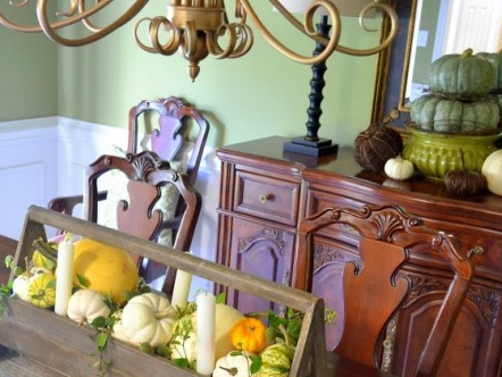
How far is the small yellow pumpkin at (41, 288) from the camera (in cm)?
125.7
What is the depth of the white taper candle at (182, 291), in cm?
124.5
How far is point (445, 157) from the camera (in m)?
2.330
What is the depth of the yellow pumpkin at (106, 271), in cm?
125.4
